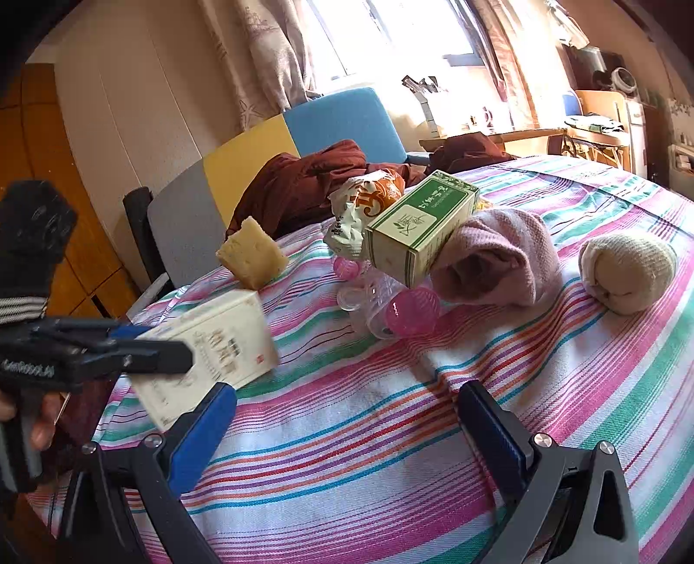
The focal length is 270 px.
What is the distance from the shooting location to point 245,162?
0.87 metres

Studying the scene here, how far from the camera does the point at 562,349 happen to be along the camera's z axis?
0.307 feet

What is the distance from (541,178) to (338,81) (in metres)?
1.18

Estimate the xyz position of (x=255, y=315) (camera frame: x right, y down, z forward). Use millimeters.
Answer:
(-56, 7, 160)

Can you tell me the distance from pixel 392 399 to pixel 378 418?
1.2 cm

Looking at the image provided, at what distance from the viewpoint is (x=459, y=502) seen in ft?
0.23

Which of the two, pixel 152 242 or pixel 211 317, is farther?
pixel 152 242

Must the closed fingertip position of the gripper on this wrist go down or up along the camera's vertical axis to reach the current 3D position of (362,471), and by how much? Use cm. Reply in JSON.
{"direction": "down", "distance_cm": 3.4}

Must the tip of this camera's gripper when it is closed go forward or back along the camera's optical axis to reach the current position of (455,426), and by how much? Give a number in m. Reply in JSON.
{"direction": "back", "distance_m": 0.032}

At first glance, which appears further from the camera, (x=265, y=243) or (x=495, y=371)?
(x=265, y=243)

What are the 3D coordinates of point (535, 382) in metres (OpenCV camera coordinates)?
(0.084, 0.034, 0.092)

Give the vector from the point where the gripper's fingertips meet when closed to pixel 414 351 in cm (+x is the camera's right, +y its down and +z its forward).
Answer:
(3.6, -1.0, 1.4)

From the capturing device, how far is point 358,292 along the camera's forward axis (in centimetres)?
17.3

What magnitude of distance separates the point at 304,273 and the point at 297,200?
18.6 centimetres

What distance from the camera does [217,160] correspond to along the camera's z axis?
86.3 cm

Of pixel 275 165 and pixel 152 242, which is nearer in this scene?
pixel 275 165

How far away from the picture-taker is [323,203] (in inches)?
16.57

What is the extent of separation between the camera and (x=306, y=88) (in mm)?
835

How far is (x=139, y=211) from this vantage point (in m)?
0.97

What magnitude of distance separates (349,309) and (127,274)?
171.1 centimetres

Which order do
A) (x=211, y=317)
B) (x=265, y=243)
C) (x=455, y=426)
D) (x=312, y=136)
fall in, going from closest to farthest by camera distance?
(x=455, y=426) < (x=211, y=317) < (x=265, y=243) < (x=312, y=136)

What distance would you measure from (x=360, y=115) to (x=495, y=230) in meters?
0.98

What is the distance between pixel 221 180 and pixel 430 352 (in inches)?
41.40

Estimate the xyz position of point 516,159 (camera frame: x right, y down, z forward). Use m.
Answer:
(0.353, -0.300, 0.408)

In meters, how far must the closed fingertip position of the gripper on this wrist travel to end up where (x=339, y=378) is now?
0.02

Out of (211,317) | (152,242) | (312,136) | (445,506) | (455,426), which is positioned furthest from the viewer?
(152,242)

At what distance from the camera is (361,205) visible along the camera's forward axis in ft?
0.63
